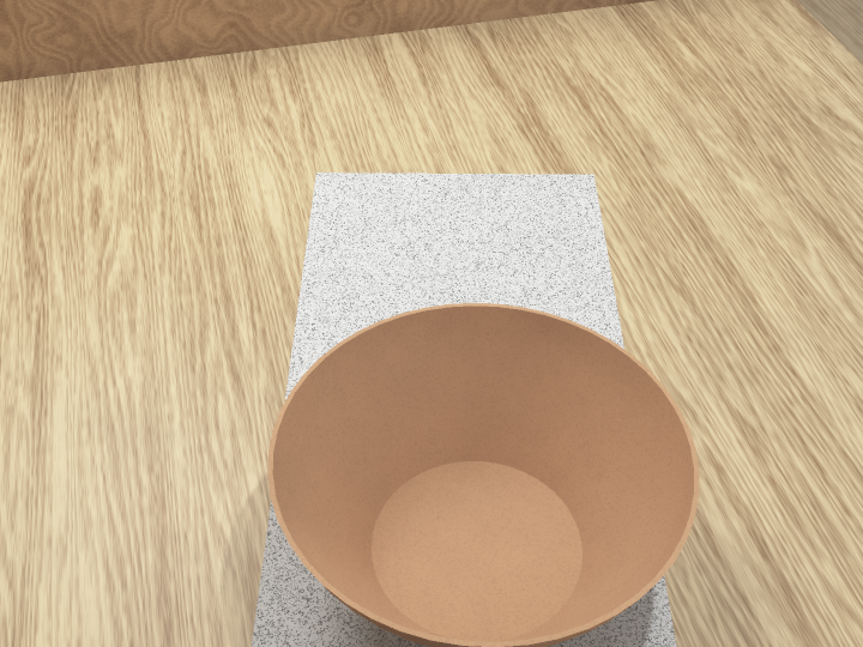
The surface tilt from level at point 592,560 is 56°.
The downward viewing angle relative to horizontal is 45°.
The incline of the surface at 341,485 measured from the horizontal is 59°.
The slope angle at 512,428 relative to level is 57°.
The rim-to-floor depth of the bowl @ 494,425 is 88 mm.
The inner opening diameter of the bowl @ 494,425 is 218 mm.
